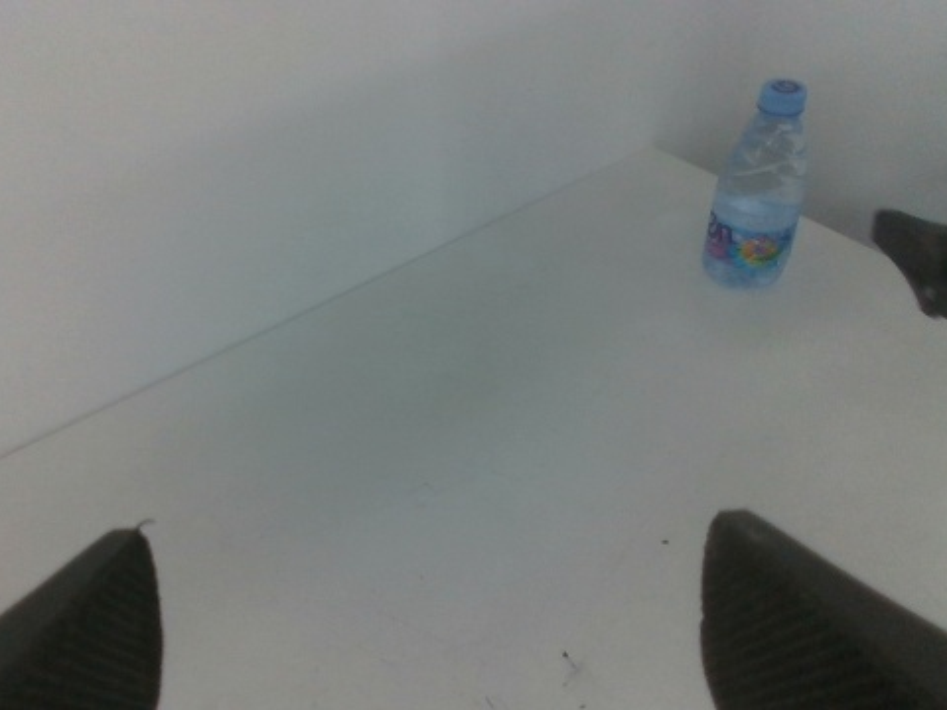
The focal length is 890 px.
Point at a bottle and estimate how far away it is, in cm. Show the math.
Pixel: (756, 188)
Edge pixels: (741, 286), (782, 80)
Size in pixels = √((782 − 741)² + (286 − 80)²) = 210 px
Real size ≈ 16.0 cm
Depth = focal length × real size ÷ size in pixels = 890 × 16.0 ÷ 210 = 67.8 cm
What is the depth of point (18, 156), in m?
0.539
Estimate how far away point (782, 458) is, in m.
0.582
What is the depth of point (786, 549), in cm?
10.4
